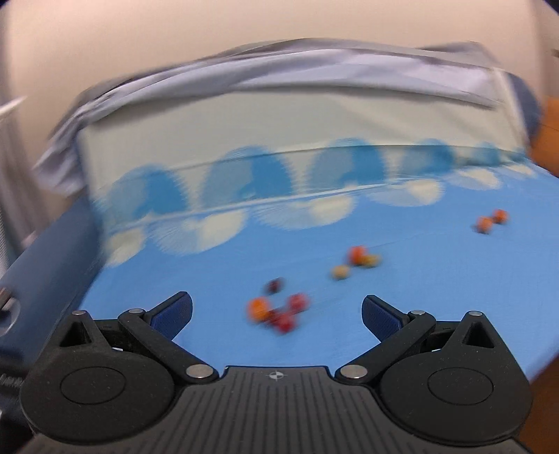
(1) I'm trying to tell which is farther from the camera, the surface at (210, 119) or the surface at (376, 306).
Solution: In this photo, of the surface at (210, 119) and the surface at (376, 306), the more distant one is the surface at (210, 119).
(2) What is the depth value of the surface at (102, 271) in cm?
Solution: Looking through the camera, the surface at (102, 271) is about 61.8 centimetres away.
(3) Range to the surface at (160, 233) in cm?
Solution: Along the camera's viewing axis, the surface at (160, 233) is 71.0 centimetres out.
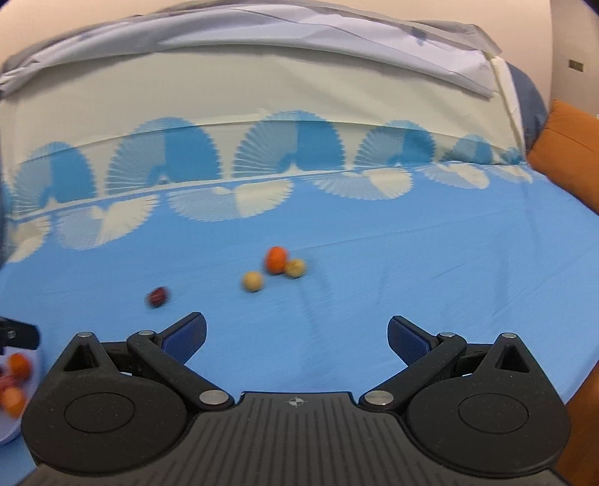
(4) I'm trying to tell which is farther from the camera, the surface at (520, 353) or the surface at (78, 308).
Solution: In this photo, of the surface at (520, 353) and the surface at (78, 308), the more distant one is the surface at (78, 308).
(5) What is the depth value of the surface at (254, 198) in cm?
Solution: Looking through the camera, the surface at (254, 198) is about 55.7 centimetres away.
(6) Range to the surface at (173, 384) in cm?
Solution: Along the camera's viewing axis, the surface at (173, 384) is 6.1 centimetres out.
